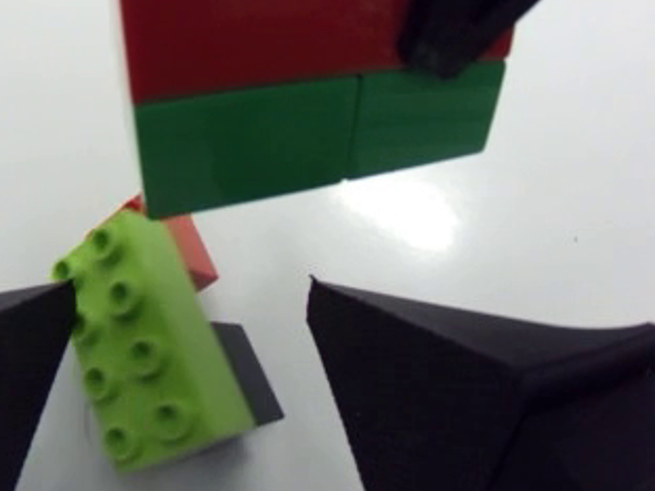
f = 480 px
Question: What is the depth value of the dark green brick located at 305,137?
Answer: Depth: 6.6 cm.

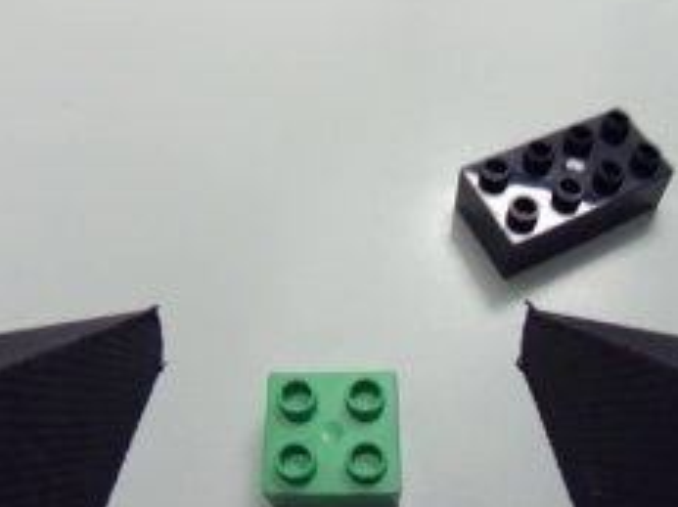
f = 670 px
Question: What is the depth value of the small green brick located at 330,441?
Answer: Depth: 15.1 cm.

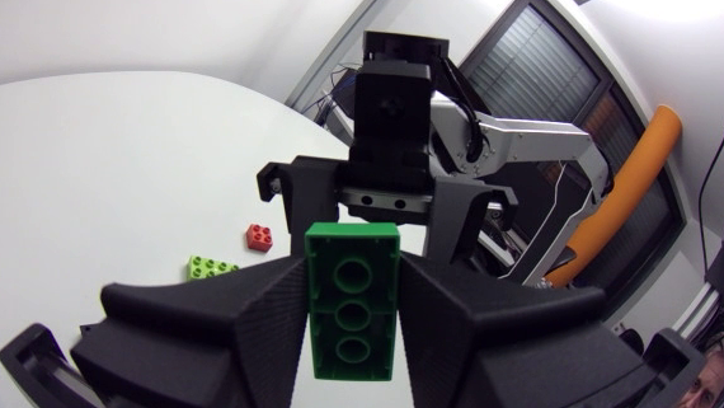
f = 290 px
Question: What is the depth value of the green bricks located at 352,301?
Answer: Depth: 10.0 cm.

